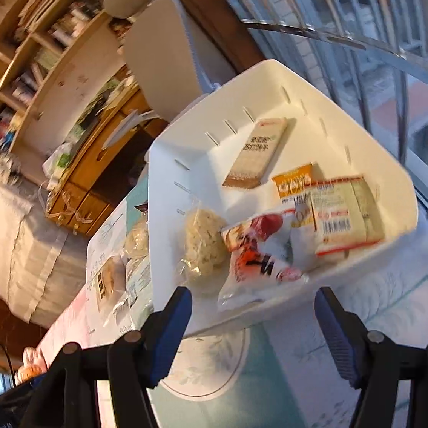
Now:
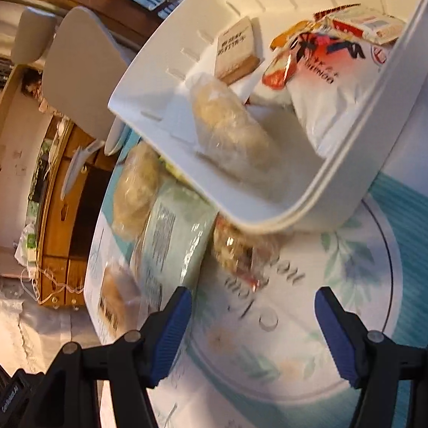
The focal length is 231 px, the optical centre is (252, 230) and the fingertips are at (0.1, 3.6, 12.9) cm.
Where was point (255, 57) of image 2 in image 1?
[258, 179]
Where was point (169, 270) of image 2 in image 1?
[144, 295]
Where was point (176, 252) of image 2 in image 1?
[150, 290]
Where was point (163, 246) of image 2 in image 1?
[145, 280]
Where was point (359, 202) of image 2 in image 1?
[242, 328]
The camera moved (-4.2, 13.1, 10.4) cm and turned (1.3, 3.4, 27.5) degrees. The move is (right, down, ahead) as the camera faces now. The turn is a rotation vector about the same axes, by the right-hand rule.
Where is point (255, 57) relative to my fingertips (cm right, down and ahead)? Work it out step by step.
Match in image 1: (258, 179)
Lens distortion: too large to triangulate
Depth by eye: about 19.5 cm
Right of the camera: about 0.2 cm
Down from the camera: about -18.4 cm
From the fingertips = (right, down, depth) - fingertips = (0.2, -18.4, 19.5) - (0.1, 3.6, 12.9) = (0.1, -22.0, 6.6) cm
If I closed now, would that point be between the fingertips? no
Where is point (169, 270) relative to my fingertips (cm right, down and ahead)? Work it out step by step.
Match in image 1: (144, 295)
Lens distortion: too large to triangulate
Depth by eye: about 17.9 cm
Right of the camera: about -6.8 cm
Down from the camera: about 3.3 cm
From the fingertips = (right, down, depth) - fingertips = (-6.8, 3.3, 17.9) - (0.1, 3.6, 12.9) = (-6.9, -0.3, 5.0) cm
If I closed now, would that point be between the fingertips? no
